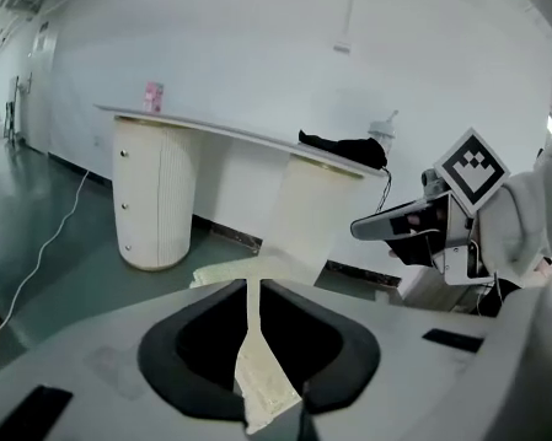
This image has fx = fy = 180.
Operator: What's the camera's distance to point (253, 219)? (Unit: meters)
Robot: 1.163 meters.
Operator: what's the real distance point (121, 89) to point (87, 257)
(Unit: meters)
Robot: 1.161 meters.
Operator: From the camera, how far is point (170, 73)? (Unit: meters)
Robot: 0.796 meters.
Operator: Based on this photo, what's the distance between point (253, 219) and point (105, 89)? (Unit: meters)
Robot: 1.534 meters.
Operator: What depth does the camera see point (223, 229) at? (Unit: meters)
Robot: 1.211 meters.
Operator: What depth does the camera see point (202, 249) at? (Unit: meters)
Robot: 1.059 meters.
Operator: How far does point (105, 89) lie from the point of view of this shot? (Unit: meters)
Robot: 0.833 meters.
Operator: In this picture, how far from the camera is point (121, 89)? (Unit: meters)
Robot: 0.838 meters.
